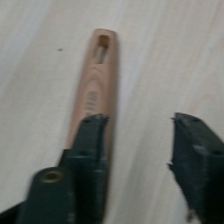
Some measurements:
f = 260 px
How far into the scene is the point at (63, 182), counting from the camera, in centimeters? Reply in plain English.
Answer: From where the picture was taken, the point at (63, 182) is about 6.8 centimeters away.
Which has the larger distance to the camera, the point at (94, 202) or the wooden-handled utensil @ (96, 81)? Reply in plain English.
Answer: In terms of distance to the camera, between the point at (94, 202) and the wooden-handled utensil @ (96, 81) the larger belongs to the wooden-handled utensil @ (96, 81).
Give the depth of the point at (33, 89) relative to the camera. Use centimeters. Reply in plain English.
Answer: The depth of the point at (33, 89) is 17.5 centimeters.
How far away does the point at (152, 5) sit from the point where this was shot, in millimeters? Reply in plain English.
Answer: The point at (152, 5) has a depth from the camera of 194 millimeters.
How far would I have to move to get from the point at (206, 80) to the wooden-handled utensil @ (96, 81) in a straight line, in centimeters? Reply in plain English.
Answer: The point at (206, 80) and the wooden-handled utensil @ (96, 81) are 7.4 centimeters apart.
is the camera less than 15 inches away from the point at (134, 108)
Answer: yes
